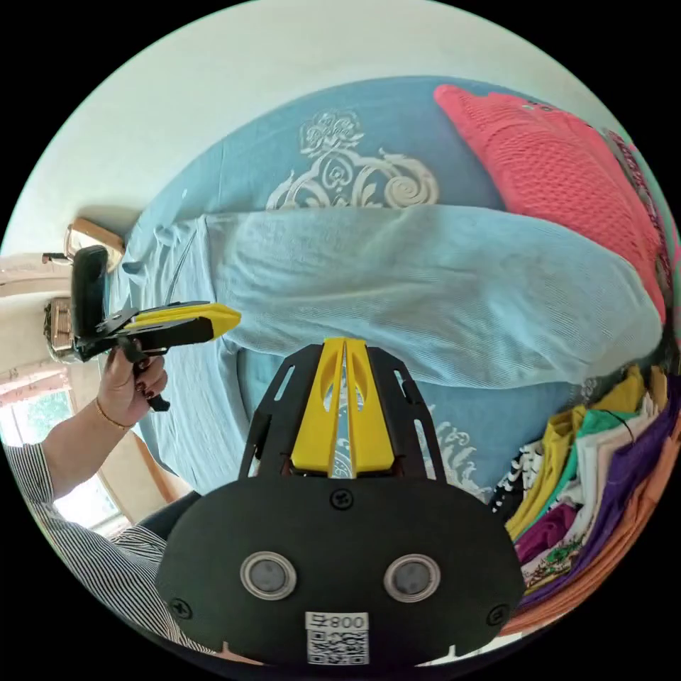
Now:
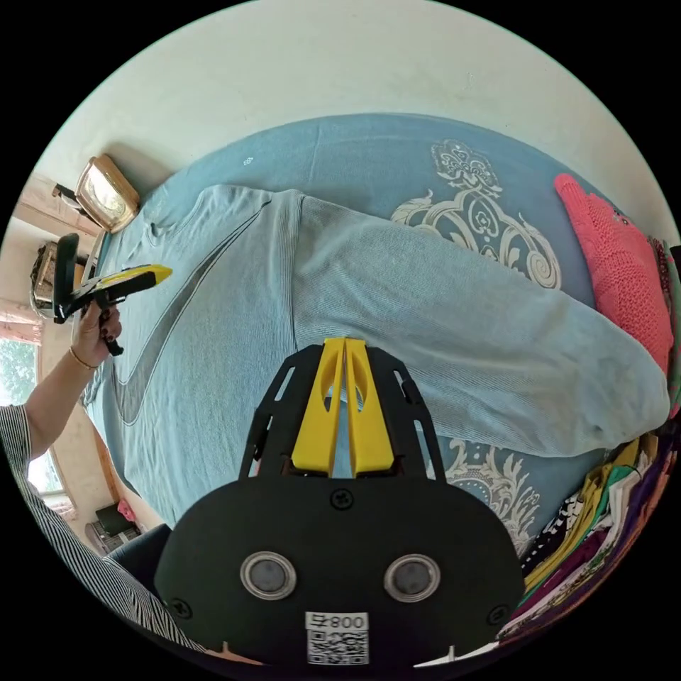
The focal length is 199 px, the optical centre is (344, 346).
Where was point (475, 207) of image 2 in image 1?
[330, 166]
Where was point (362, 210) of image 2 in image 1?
[248, 209]
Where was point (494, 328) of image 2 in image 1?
[343, 265]
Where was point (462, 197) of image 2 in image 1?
[319, 163]
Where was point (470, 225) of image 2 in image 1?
[324, 185]
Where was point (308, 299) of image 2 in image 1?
[224, 286]
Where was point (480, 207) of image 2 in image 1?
[335, 163]
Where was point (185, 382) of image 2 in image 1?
[177, 364]
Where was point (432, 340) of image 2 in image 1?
[293, 290]
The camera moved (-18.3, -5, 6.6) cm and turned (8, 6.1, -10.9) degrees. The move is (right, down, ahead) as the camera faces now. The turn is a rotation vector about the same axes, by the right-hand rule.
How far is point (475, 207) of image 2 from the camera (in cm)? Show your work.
In image 1: (330, 166)
Lens distortion: too large to triangulate
Depth by eye: about 20.3 cm
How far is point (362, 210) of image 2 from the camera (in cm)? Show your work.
In image 1: (248, 209)
Lens distortion: too large to triangulate
Depth by eye: about 23.2 cm
